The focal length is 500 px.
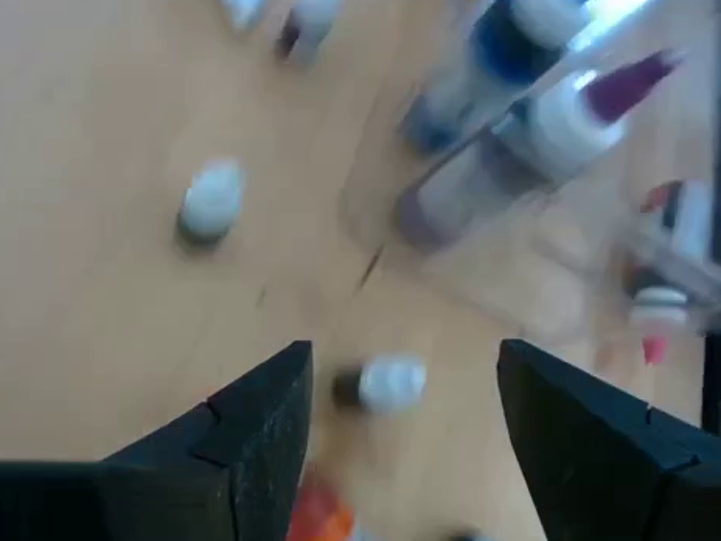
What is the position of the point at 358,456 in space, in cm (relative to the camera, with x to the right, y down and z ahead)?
(-0.1, 7.3, 19.7)

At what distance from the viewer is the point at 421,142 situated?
250 millimetres

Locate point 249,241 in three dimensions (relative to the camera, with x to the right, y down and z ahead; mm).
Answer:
(-45, -12, 202)

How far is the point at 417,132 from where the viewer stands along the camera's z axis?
24.7 cm

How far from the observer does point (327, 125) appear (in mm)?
237

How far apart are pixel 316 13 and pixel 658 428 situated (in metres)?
0.205

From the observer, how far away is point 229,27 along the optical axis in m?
0.228

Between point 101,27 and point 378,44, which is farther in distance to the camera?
point 378,44

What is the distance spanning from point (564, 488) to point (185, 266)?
0.151 m

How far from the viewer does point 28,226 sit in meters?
0.167

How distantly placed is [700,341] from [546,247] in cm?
13.6

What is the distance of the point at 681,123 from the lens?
39.4cm

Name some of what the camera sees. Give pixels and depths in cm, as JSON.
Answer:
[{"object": "tiny white-capped bottle", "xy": [379, 384], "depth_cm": 17.3}]

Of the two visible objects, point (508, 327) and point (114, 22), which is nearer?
point (114, 22)

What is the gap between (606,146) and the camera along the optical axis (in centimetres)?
16.2

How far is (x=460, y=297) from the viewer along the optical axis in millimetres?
244

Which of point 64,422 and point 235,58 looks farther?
point 235,58

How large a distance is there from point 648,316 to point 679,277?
0.027 m
